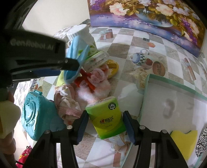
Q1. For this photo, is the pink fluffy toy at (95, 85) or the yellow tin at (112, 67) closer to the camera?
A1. pink fluffy toy

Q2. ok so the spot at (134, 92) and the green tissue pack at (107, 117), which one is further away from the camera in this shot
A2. spot at (134, 92)

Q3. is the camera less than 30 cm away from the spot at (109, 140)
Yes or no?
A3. Yes

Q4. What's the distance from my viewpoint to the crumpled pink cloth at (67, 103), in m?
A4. 0.114

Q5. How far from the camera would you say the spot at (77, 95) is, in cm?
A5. 13.4

